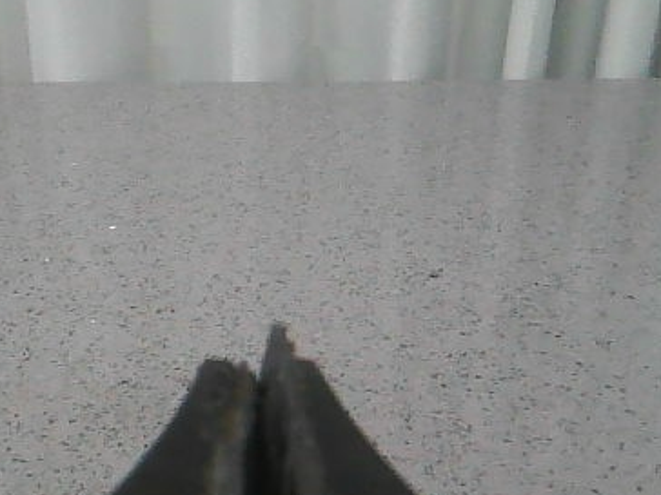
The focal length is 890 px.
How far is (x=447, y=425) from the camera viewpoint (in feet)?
1.224

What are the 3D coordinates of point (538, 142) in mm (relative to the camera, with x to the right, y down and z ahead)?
(151, -77, 665)

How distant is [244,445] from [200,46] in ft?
2.349

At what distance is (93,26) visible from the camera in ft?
2.461

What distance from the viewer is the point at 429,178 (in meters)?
0.599

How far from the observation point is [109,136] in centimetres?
65.0

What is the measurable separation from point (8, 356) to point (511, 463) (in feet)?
0.740

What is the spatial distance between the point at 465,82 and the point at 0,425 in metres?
0.544

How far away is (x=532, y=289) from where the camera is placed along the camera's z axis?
0.472 metres

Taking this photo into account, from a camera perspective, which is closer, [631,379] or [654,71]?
[631,379]

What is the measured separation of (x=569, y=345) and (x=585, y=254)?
0.313 ft

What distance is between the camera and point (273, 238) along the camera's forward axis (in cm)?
51.6

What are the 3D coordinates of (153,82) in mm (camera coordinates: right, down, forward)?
(-158, -148, 784)

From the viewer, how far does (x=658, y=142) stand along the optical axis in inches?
26.22

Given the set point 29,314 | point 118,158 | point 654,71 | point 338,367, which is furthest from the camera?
point 654,71

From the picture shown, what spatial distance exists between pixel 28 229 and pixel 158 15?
321 millimetres

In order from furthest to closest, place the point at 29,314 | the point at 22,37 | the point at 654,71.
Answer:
the point at 654,71, the point at 22,37, the point at 29,314

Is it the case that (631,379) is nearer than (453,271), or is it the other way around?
(631,379)

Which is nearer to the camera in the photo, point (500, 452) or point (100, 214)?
point (500, 452)

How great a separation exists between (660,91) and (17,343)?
58.4 centimetres

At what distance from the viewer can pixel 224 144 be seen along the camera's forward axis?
646mm

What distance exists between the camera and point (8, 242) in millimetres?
500

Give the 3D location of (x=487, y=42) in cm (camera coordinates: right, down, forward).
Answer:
(13.9, -18.2, 79.9)
